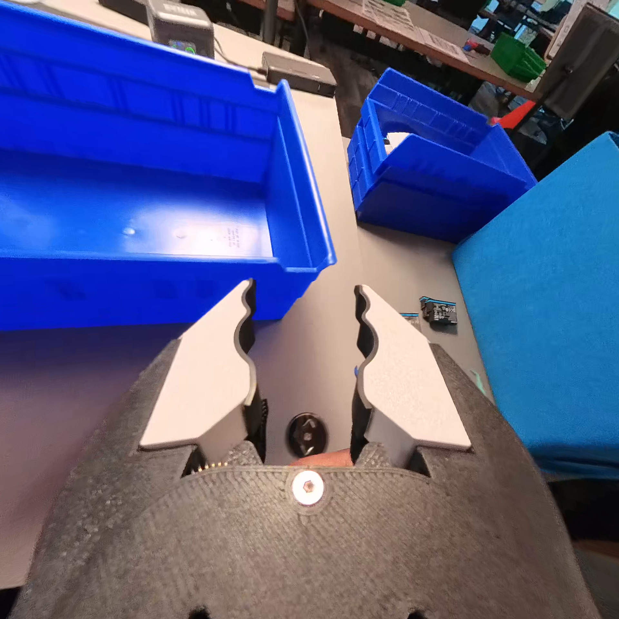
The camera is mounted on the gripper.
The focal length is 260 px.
(1) In three-dimensional space, how far apart are the spot at <542, 35> and the teal block located at <549, 301>?
Options: 893cm | 2027cm | 592cm | 1345cm
Solution: 592cm
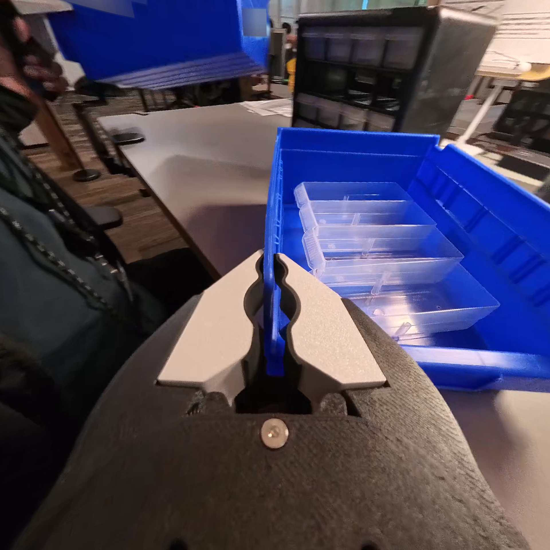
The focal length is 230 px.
(2) In three-dimensional space, how far apart are the grey table located at <193, 166> and the black cabinet located at <366, 68>?
Options: 60cm | 34cm
Solution: 34cm
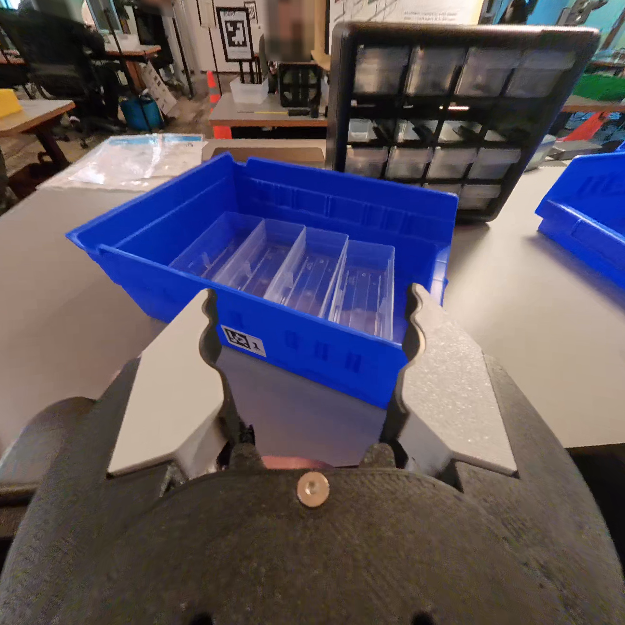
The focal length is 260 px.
(3) In three-dimensional space, how far apart are the spot at <156, 170> and the black plastic drawer cabinet located at <453, 111>?
Options: 53cm | 28cm | 101cm
Solution: 53cm
